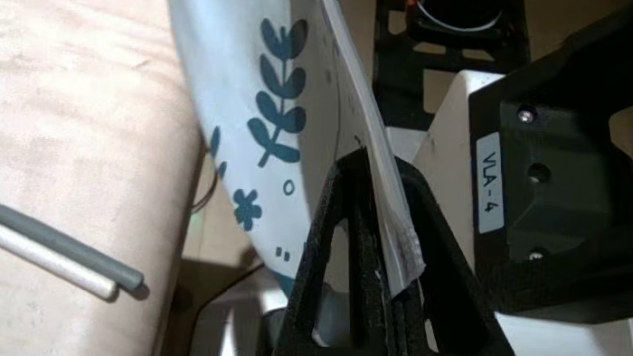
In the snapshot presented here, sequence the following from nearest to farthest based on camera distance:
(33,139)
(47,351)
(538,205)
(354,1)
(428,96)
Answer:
(538,205), (47,351), (33,139), (428,96), (354,1)

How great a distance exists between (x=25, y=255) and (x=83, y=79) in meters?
0.120

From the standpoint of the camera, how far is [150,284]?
32.6 centimetres

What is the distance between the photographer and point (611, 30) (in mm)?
195

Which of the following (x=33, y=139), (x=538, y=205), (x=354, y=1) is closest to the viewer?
(x=538, y=205)

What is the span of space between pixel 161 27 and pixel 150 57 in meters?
0.027

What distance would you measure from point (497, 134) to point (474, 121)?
15 millimetres

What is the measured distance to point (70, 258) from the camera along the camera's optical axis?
31.2cm

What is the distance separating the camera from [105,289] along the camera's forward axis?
30.6 cm

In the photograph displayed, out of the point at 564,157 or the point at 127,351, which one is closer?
the point at 564,157

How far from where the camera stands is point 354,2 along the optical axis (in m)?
1.476

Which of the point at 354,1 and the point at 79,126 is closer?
the point at 79,126

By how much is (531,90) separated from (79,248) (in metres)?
0.237

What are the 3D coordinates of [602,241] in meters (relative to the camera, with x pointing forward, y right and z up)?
(0.169, 0.083, -0.018)

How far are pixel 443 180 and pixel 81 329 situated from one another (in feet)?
0.644

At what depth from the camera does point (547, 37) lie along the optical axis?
149.9 centimetres

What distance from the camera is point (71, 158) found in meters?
0.346

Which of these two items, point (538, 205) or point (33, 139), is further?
point (33, 139)

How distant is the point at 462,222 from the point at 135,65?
25.0cm

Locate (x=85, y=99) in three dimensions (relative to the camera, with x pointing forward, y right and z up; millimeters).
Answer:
(366, -142, 48)

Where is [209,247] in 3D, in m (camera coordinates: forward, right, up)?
(1.058, -0.190, -0.124)

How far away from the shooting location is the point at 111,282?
30.8cm

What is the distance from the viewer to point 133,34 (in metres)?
0.396
